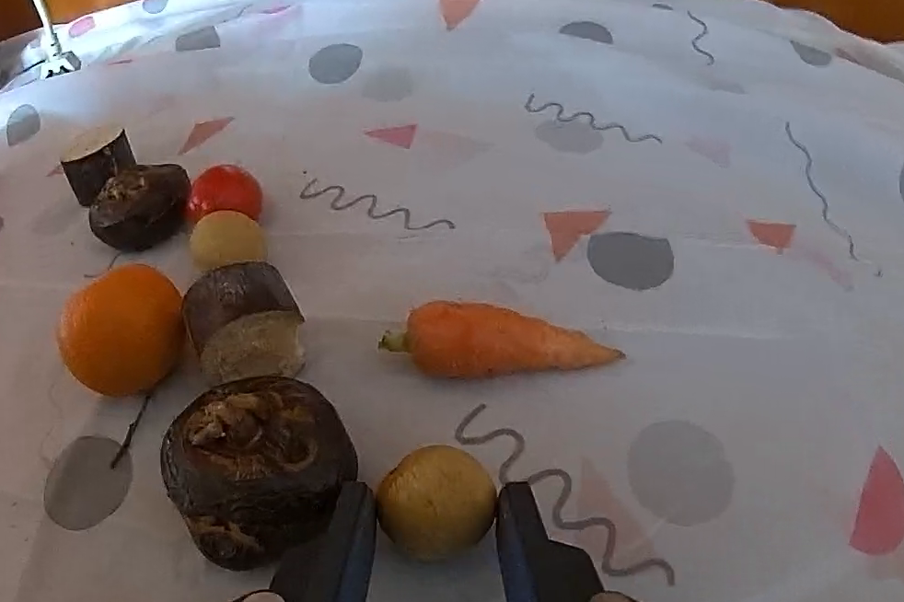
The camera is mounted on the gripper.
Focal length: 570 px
[request] The gripper is over the carrot @ 448,339 and must go to the large dark wrinkled fruit @ 260,459. Which way across the image should it move, right or left? Answer in JSON.
[reply] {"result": "left"}
[request] Reading the image from right to left, which do you come to first, the carrot @ 448,339 or the large dark wrinkled fruit @ 260,459? Answer in JSON.
[reply] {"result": "the carrot"}
[request] Turn the image a quarter turn counterclockwise. Which of the large dark wrinkled fruit @ 260,459 or the carrot @ 448,339 would then be further right? Answer in JSON.
[reply] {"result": "the large dark wrinkled fruit"}
